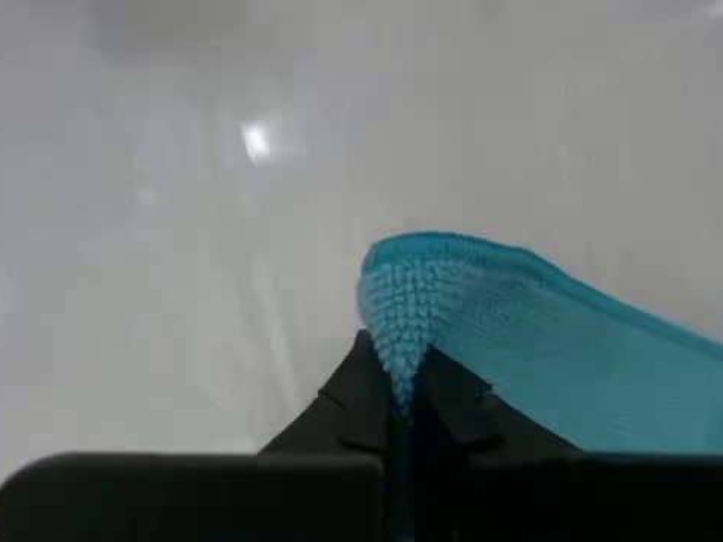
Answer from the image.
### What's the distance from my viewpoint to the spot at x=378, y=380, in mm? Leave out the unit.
80

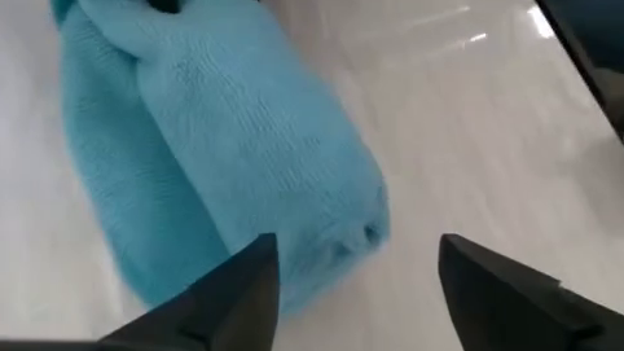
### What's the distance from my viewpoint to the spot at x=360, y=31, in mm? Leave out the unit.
199

